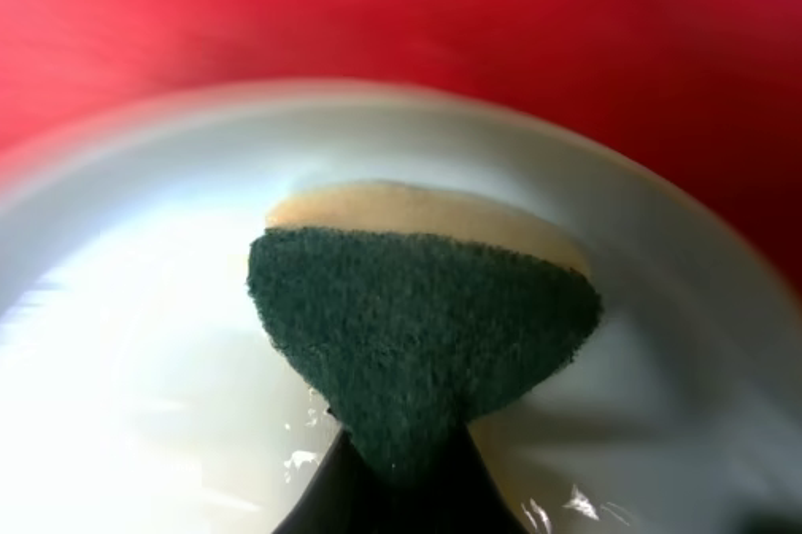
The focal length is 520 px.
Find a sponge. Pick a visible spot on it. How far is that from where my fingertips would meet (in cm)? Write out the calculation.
Where the fingertips would meet: at (401, 431), depth: about 9.5 cm
Sponge: at (424, 294), depth: about 8.1 cm
Forward = object depth - fingertip depth = 8.1 - 9.5 = -1.4 cm
Right of the fingertips: about 0.4 cm
Down from the fingertips: about -2.7 cm
Distance = sqrt(forward^2 + right^2 + down^2) = sqrt((-1.4)^2 + 0.4^2 + (-2.7)^2) = 3.1 cm
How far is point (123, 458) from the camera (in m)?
0.097
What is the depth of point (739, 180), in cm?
9.3
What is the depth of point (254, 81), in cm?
8.5
